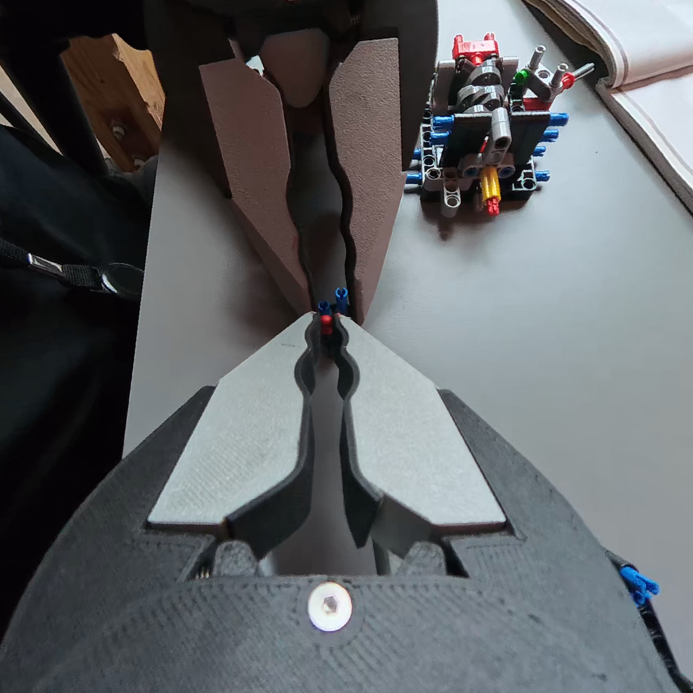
Which is the more distant of the partly built model seen at (489, 138) and the spot at pixel (618, 94)?
The spot at pixel (618, 94).
Which is the more distant of the spot at pixel (58, 384) and the spot at pixel (344, 301)?
The spot at pixel (58, 384).
Which is the more distant of the spot at pixel (427, 212) and the spot at pixel (464, 429)?
The spot at pixel (427, 212).
Which is the more distant of the spot at pixel (144, 125) and the spot at pixel (686, 527)?
The spot at pixel (144, 125).
What is the Euclidean distance between the spot at pixel (144, 125) and the partly built model seen at (489, 138)?
Approx. 1.137 metres.
Between the spot at pixel (686, 527) and the spot at pixel (618, 94), how far is it?
Approx. 0.219 metres.
